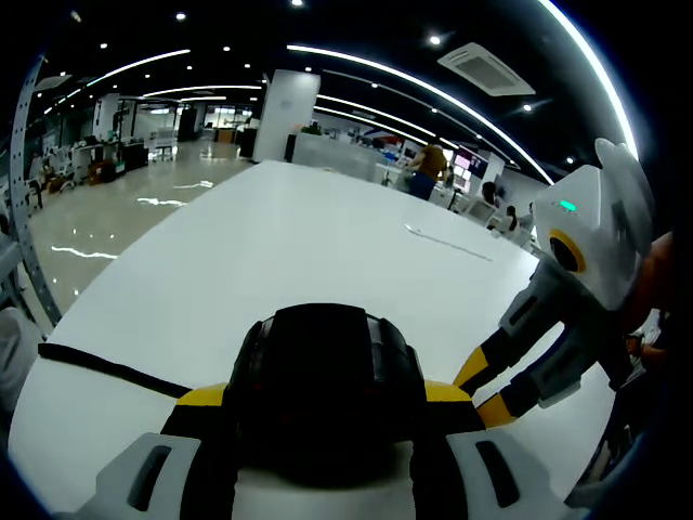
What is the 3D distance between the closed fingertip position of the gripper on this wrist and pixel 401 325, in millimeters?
128

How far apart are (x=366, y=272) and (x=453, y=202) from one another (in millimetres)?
3568

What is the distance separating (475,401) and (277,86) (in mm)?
6224

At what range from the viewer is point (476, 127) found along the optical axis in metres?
4.035

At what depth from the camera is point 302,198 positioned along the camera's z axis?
0.501 meters

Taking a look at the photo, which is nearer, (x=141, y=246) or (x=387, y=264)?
(x=141, y=246)

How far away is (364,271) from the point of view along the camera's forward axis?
295mm

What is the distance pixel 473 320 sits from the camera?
26.9 centimetres

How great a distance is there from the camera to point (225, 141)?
187.31 inches

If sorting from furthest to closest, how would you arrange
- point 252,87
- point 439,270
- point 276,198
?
point 252,87 > point 276,198 > point 439,270

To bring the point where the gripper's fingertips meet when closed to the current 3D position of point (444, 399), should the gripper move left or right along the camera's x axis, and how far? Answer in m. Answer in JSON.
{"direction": "right", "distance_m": 0.043}

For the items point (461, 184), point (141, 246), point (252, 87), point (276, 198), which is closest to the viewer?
point (141, 246)

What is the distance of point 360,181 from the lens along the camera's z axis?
0.953 m

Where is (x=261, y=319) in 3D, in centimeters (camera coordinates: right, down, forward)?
(-6.0, 3.8, 18.5)

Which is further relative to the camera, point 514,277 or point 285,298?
point 514,277

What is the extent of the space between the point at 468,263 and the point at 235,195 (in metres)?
0.524

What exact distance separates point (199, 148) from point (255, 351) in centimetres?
595.5

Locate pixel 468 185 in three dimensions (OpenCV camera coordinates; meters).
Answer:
(2.290, -1.500, 3.208)

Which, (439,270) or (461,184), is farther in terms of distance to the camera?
(461,184)

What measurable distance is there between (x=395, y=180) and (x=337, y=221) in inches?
131.09

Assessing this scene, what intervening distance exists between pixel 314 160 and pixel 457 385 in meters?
1.119

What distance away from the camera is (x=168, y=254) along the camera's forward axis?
21.6cm

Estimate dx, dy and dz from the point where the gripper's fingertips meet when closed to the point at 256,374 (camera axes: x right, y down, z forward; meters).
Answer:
(-0.032, -0.022, -0.041)

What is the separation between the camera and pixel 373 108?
4.909 metres

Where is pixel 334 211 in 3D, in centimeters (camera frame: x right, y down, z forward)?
(0.2, -13.2, 47.5)

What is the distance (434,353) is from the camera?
0.201m

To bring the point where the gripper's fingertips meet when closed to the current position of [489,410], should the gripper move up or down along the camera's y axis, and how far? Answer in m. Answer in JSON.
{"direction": "down", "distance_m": 0.034}
